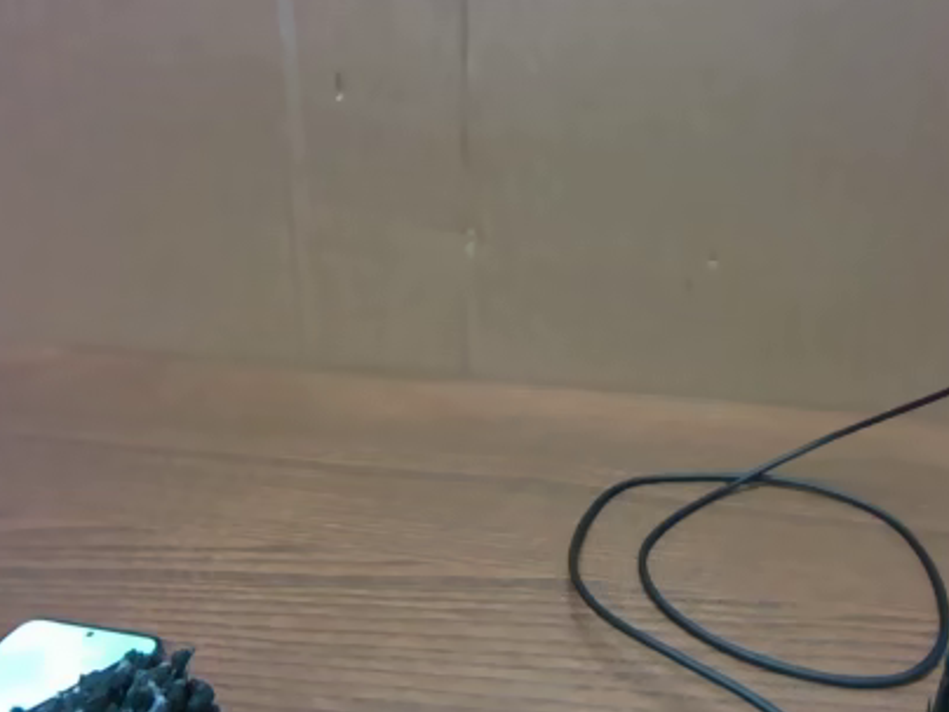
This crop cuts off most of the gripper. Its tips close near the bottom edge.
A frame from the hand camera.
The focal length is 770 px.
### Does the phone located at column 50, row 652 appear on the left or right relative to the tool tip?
It's left for the phone located at column 50, row 652.

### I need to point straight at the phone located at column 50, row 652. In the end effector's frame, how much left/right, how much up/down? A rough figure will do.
You'd move 0.23 m left and 0.16 m down.

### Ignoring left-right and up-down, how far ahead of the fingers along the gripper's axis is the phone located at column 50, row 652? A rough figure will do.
Looks like 0.19 m.

